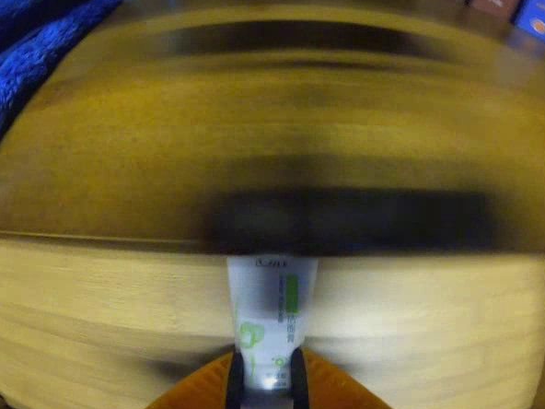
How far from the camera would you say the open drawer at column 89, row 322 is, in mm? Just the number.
148
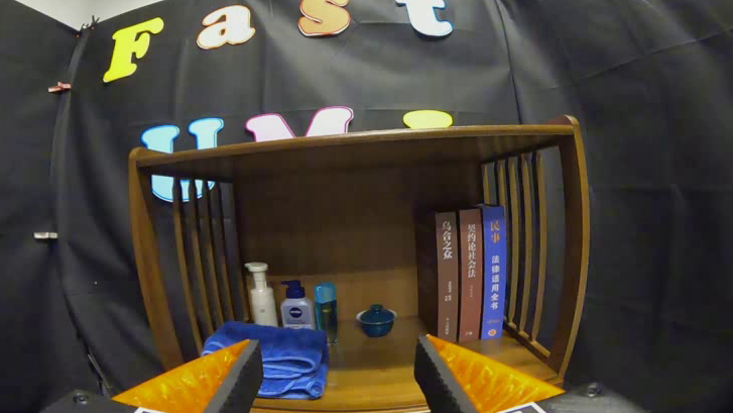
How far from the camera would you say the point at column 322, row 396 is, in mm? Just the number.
378
